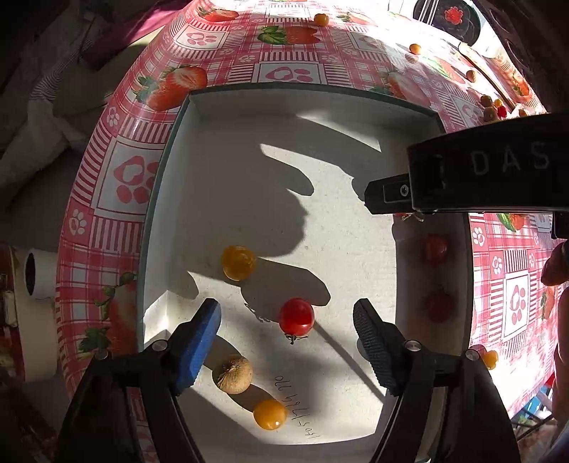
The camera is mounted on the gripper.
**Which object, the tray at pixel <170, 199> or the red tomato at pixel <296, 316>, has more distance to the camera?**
The tray

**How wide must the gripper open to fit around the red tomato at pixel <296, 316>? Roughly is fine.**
Approx. 2 cm

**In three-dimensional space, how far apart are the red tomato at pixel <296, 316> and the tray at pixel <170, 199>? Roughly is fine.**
Approx. 12 cm

